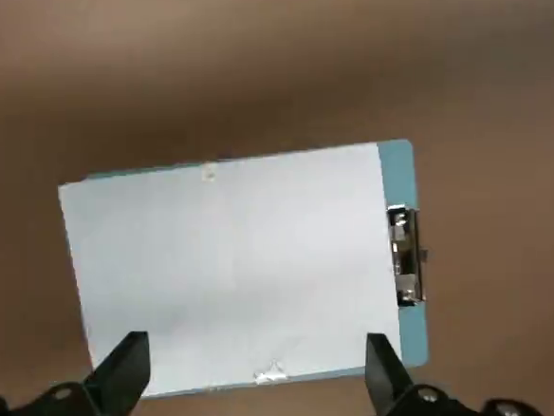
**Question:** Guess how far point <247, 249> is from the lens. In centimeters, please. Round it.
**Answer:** 35 cm

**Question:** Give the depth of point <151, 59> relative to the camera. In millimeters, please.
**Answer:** 340 mm

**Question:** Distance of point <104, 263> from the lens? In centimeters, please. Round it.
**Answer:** 35 cm

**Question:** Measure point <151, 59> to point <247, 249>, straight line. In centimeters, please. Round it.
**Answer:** 20 cm

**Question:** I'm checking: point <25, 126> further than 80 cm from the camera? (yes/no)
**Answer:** no

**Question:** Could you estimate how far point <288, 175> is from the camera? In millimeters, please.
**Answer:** 344 mm

